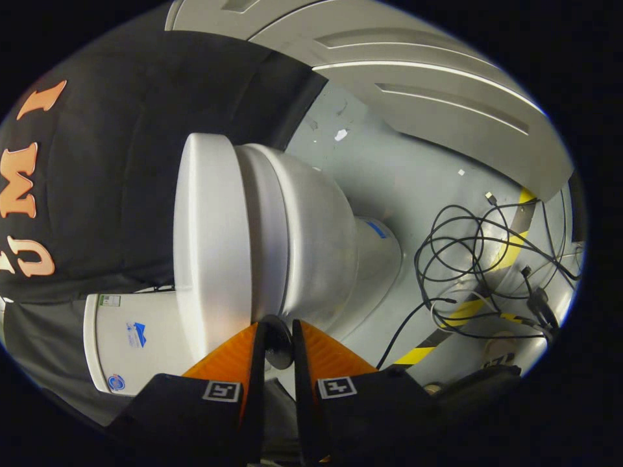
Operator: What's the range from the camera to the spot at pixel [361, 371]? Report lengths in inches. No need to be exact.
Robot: 3
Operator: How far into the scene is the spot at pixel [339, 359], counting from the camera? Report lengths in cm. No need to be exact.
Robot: 9
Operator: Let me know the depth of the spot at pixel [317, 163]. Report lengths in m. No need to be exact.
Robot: 0.87
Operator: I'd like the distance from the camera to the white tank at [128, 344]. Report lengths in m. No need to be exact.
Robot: 0.30
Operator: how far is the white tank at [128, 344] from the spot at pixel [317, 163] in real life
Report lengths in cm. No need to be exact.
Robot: 98
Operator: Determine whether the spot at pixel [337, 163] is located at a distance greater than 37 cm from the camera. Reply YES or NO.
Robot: YES
